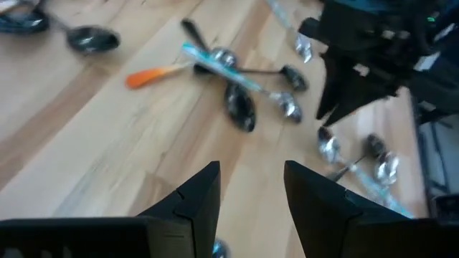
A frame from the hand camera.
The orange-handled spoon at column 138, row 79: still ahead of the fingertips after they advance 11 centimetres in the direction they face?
Yes
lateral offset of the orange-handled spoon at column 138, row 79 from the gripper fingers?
122 millimetres to the left
